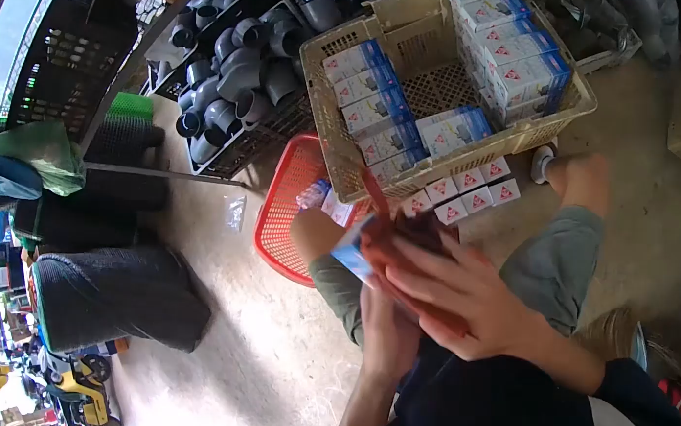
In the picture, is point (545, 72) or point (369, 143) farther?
point (369, 143)

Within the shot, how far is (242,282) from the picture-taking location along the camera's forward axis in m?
1.315

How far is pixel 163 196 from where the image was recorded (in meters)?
1.510

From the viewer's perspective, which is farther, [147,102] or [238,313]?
[147,102]

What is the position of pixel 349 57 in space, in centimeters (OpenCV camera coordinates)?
(0.9, -33.9, 59.2)

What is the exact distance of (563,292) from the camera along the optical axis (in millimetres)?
395

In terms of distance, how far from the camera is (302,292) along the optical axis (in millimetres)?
1181

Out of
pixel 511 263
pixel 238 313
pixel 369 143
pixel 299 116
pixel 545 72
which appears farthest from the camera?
pixel 238 313

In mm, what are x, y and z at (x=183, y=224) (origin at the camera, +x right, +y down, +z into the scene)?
(-845, 47, 1448)

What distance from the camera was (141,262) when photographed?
1.275 m

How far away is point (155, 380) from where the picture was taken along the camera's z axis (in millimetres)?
1661

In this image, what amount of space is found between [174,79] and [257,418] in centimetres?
167.4

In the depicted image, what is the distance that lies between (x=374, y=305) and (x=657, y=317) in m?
1.233

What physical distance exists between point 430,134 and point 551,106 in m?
0.254

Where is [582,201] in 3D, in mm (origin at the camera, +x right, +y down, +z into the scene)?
(444, -29, 423)

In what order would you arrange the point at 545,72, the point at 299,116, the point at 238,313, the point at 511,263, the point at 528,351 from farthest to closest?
1. the point at 238,313
2. the point at 299,116
3. the point at 511,263
4. the point at 545,72
5. the point at 528,351

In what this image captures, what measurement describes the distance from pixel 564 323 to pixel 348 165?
0.492m

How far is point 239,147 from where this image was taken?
1036 mm

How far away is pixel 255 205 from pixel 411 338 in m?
1.134

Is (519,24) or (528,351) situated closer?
(528,351)

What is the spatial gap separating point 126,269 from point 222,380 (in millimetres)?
779

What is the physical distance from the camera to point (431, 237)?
0.247m

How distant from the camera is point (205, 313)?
1406 mm
